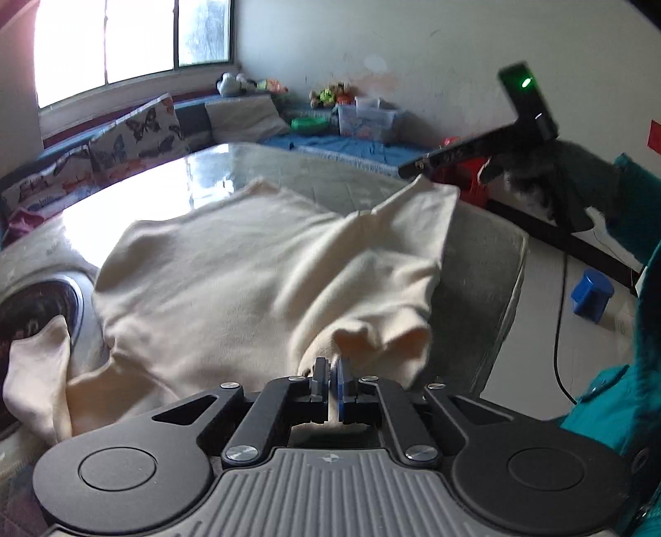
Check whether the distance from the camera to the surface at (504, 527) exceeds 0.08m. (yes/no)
No

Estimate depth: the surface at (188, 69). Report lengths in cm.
213.4

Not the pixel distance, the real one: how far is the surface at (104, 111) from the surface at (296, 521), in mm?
2869

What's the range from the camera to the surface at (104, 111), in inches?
64.9

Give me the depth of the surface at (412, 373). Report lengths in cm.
17.7

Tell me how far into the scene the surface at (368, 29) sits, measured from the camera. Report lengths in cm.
164.9

